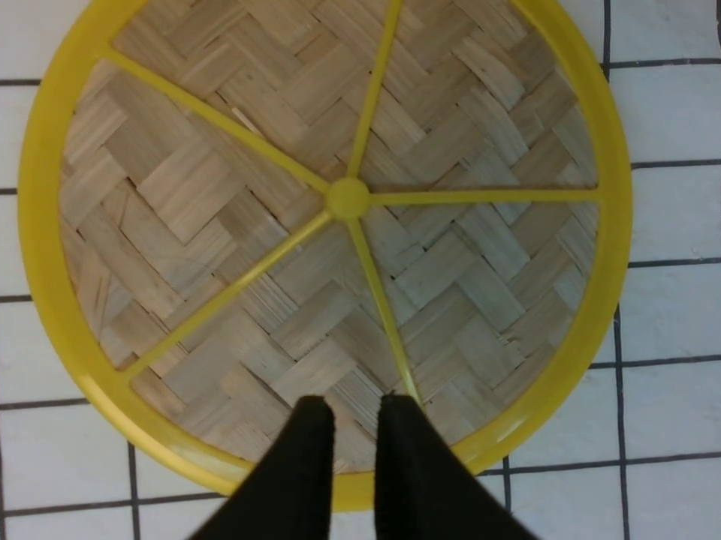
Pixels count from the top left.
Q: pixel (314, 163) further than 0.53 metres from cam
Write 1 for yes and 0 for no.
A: 0
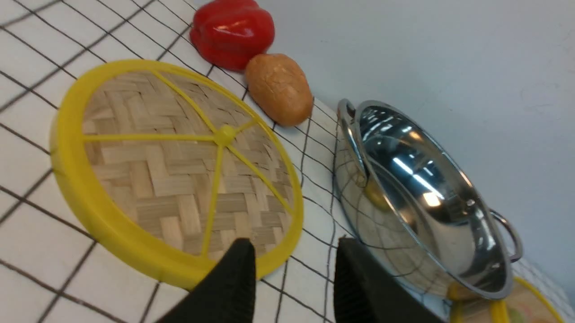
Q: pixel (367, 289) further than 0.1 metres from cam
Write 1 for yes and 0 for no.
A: 0
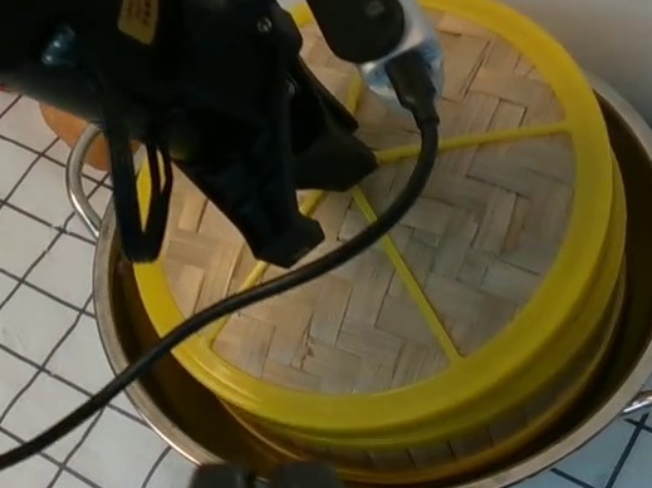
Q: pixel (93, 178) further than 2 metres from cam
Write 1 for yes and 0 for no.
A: 0
